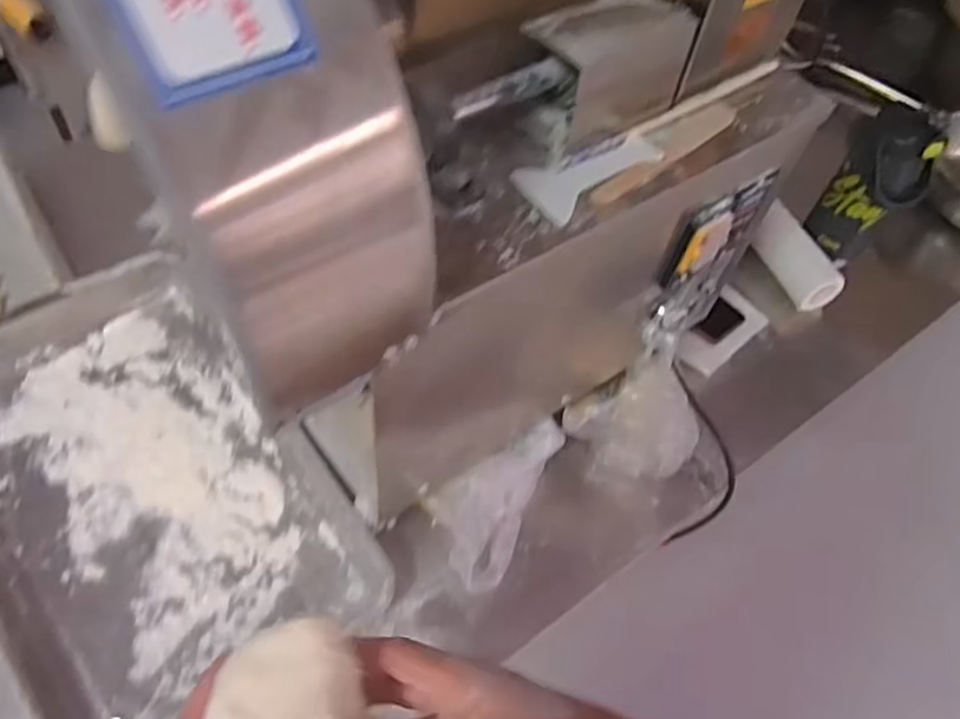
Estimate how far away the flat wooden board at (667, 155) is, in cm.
57.7
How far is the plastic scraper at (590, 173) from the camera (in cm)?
54.6
